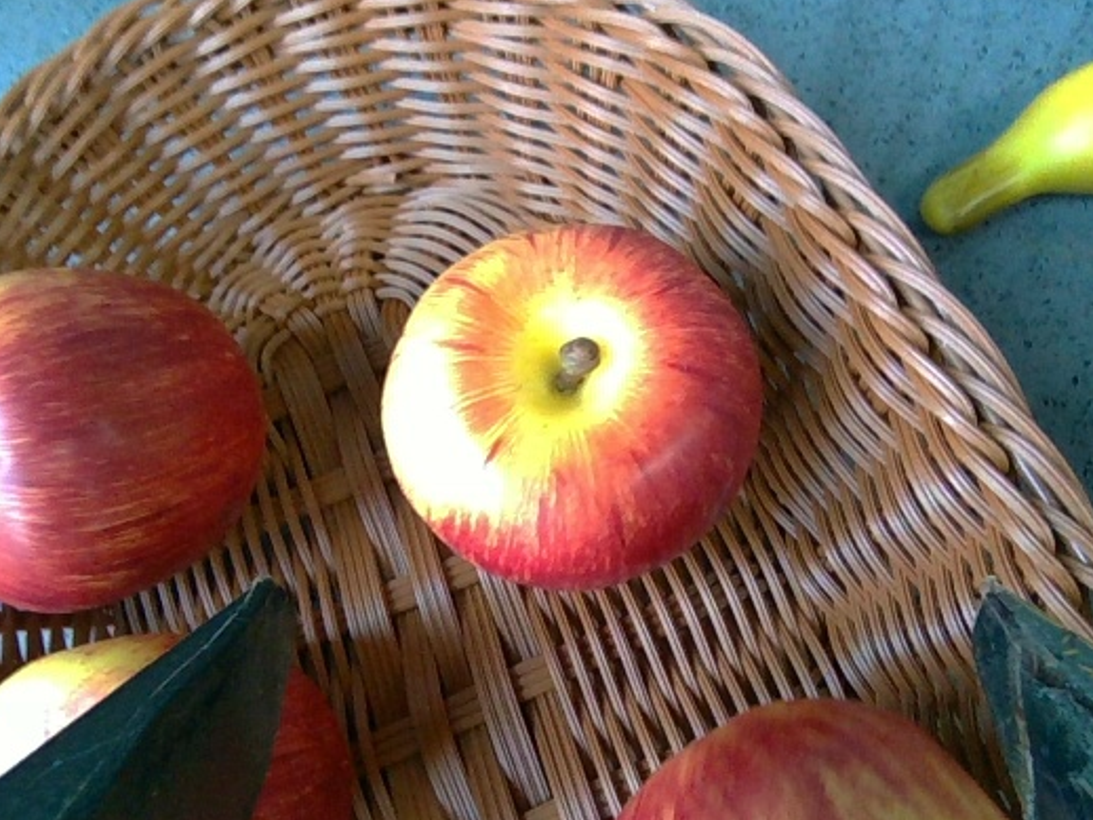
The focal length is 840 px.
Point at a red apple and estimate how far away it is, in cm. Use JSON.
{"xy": [571, 397], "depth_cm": 14.2}
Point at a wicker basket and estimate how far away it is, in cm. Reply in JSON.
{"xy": [281, 138], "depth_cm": 24.3}
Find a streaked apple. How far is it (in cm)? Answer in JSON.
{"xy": [818, 814], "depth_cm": 10.7}
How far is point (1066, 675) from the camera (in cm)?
8.3
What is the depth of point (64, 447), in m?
0.15
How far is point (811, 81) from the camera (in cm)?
26.3
